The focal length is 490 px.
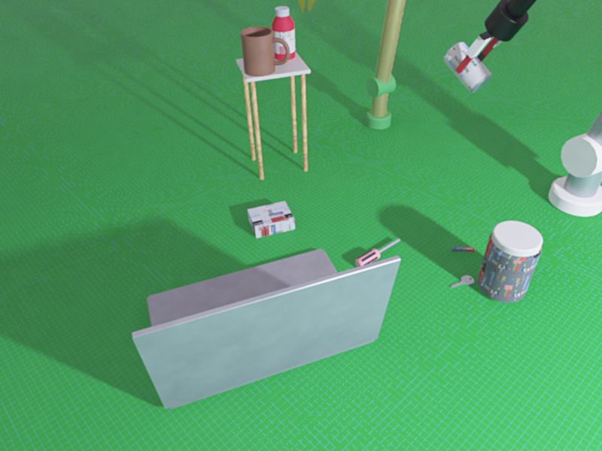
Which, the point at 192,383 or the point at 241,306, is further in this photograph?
the point at 192,383

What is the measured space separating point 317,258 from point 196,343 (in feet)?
1.283

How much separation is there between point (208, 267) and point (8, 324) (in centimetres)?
36.6

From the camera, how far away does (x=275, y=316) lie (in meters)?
0.659

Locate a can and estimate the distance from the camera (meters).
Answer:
(472, 71), 1.260 meters

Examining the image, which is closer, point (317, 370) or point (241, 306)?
point (241, 306)

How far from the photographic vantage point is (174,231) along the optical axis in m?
1.078

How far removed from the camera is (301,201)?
3.762 feet

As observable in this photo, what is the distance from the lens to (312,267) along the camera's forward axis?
962mm

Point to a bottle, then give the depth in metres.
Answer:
[284,31], 1.078 metres

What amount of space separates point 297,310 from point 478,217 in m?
0.585

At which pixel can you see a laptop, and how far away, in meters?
(259, 323), 0.659 meters

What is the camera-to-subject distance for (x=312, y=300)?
66.3cm

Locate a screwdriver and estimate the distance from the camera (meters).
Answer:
(372,255), 0.970 meters

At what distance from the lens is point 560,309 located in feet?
2.882

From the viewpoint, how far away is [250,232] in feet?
3.500

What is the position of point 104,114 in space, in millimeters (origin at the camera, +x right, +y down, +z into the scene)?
(-605, -341, 1522)

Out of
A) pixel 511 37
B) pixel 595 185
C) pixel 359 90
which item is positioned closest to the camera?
pixel 595 185

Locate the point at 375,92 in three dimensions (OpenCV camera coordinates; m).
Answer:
(0.201, -0.357, 1.329)

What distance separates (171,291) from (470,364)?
0.541 m

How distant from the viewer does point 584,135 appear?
101.1 centimetres
